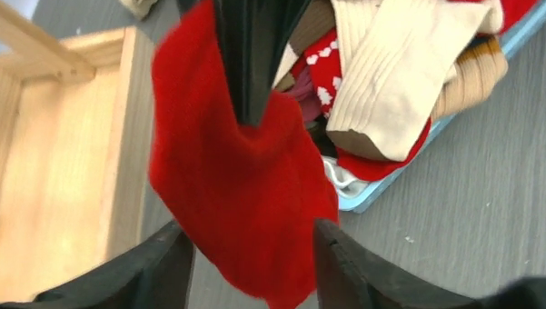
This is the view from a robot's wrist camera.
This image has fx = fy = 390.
(1) Which is nearest the camera out of point (503,236) and point (174,308)?
Solution: point (174,308)
(2) How far is point (292,7) from me, looking through this camera in centimetres?
Solution: 12.2
(3) Please tell me the depth of point (259,164) as seen from the camera. I need it in centimetres.
Solution: 12.6
(4) 10 centimetres — is point (408,127) closer than that to the camera?
Solution: No.
(5) what depth is point (119,12) at
I need it in centimetres.
Solution: 54.4
(6) Let me know the depth of point (458,46). I need it in centimetres.
Solution: 26.6
(7) So how far is point (503,236) from point (174,308) in centimetres?
Solution: 31.1
